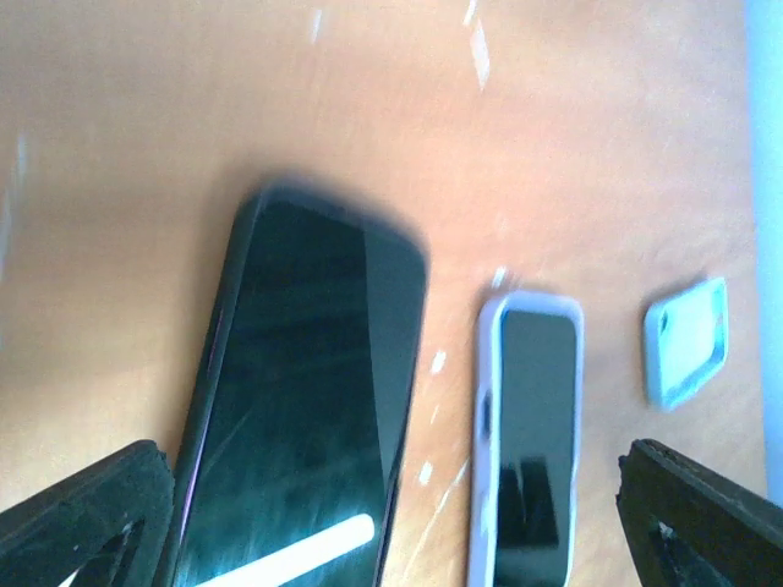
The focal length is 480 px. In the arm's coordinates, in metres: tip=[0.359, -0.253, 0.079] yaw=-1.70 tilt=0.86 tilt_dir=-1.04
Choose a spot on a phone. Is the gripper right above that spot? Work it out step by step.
Phone: at (286, 473)
Going straight down, the gripper lands at: (259, 424)
Gap right in the picture ≈ 0.009 m
Gap up in the picture ≈ -0.016 m
Picture right, in the arm's axes = (cos(yaw), sin(yaw)) = (cos(-1.70), sin(-1.70)) = (-0.129, -0.992)
Picture up, in the arm's axes = (-sin(yaw), cos(yaw)) = (0.992, -0.129)
Move = gap right × picture right + gap up × picture up = 0.009 × (-0.129, -0.992) + (-0.016) × (0.992, -0.129) = (-0.017, -0.007) m
New position = tip + move = (0.359, -0.253) + (-0.017, -0.007) = (0.342, -0.260) m
Distance to move = √((-0.017)² + (-0.007)²) = 0.018 m
Lined up (within 0.02 m)? 0.018 < 0.02, so yes
